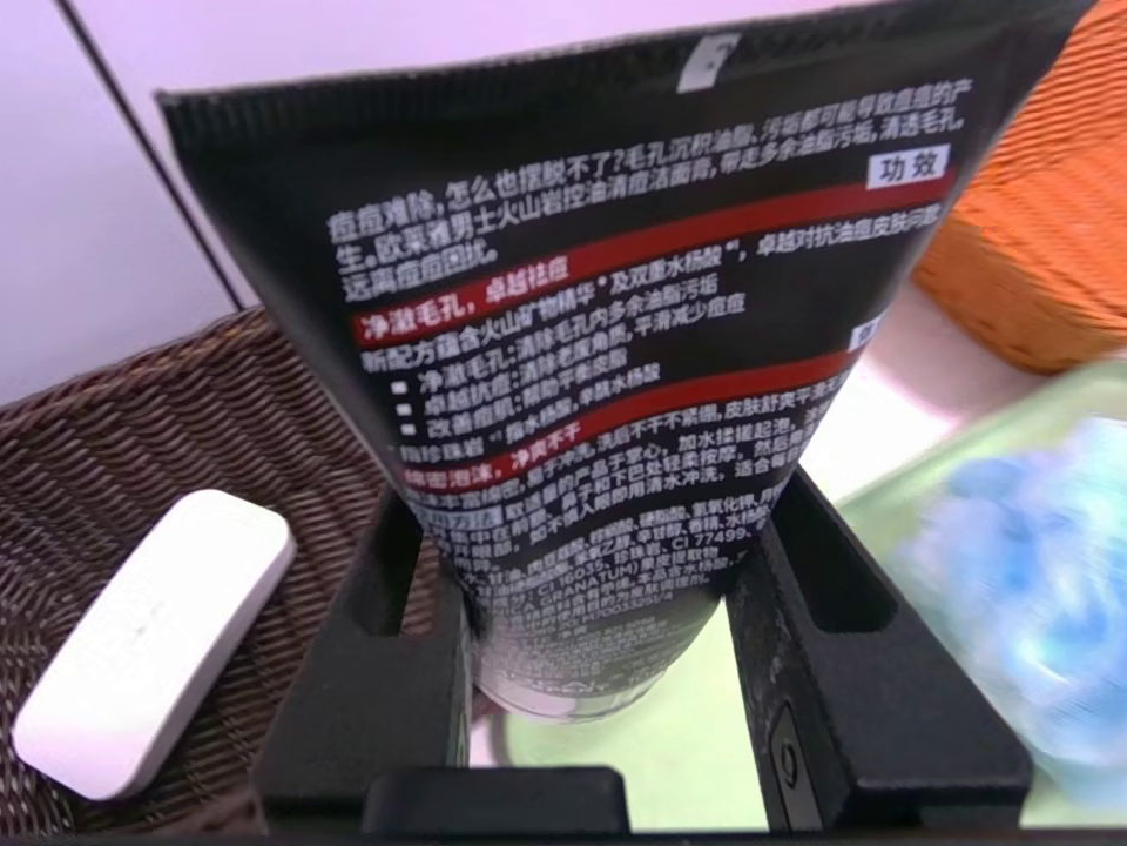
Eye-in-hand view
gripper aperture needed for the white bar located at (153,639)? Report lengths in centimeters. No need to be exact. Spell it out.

six centimetres

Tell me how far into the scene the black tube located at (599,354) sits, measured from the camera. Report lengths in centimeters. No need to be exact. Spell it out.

eight centimetres

